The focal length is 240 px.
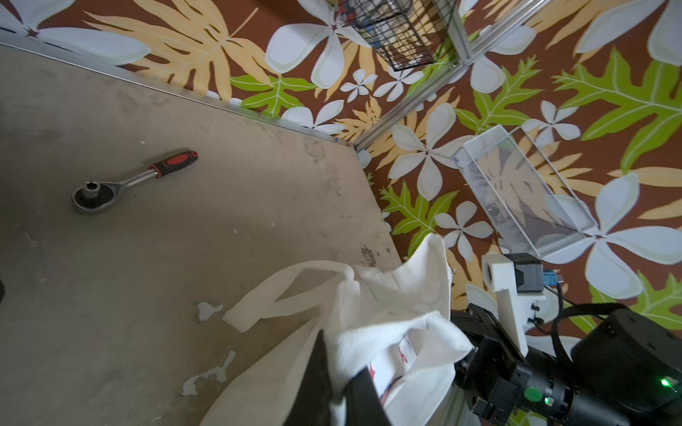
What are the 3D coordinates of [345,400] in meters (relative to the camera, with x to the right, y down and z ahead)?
(0.002, 0.052, 0.070)

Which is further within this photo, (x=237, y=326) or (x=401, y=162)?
(x=401, y=162)

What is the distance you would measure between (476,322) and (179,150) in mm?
450

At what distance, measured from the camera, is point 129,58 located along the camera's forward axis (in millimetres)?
361

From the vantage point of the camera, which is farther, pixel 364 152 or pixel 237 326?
pixel 364 152

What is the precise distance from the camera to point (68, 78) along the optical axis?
0.292 m

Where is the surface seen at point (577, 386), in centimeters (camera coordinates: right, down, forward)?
(22.8, 15.8, 22.8)

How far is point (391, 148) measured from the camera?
81.2 cm

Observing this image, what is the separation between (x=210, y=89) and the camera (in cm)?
46.2

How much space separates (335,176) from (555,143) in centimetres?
51.6

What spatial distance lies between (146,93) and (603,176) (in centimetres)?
85.7

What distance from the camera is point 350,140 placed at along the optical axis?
843 millimetres

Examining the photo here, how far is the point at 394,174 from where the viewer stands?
804mm

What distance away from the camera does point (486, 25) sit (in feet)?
1.925

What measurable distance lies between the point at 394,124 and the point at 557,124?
0.411 m

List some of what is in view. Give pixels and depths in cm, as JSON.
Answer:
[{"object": "wrench", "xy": [137, 180], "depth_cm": 29.3}]

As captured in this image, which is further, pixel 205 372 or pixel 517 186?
pixel 517 186

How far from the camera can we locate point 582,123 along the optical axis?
1.687ft
